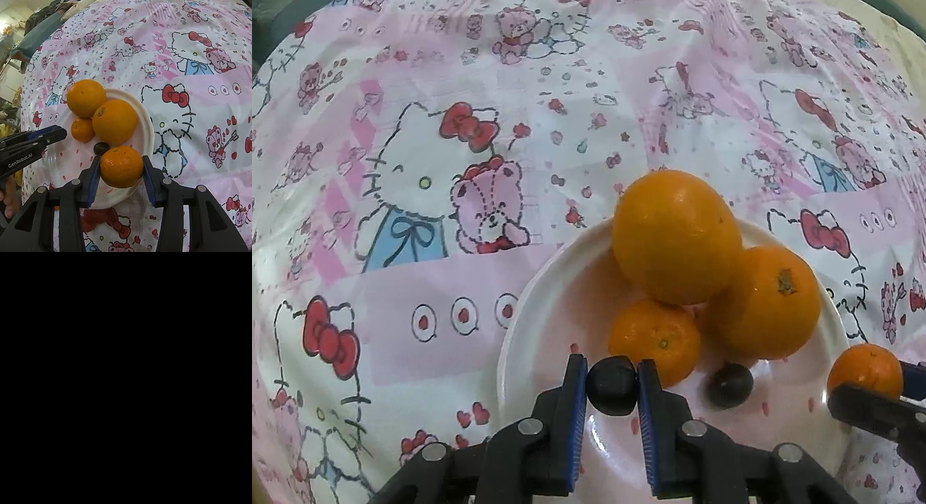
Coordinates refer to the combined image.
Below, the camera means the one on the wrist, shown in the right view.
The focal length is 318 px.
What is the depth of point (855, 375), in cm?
11.3
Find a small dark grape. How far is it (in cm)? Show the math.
Position in the image: (611, 385)
Opposite edges: (612, 356), (612, 416)
Apparent size = 416 − 356 = 60 px
True size ≈ 2.3 cm
Depth = focal length × true size ÷ apparent size = 318 × 2.3 ÷ 60 = 12.2 cm
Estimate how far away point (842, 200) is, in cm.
20.6
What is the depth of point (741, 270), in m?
0.15
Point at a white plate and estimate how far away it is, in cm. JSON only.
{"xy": [526, 339], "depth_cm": 14.1}
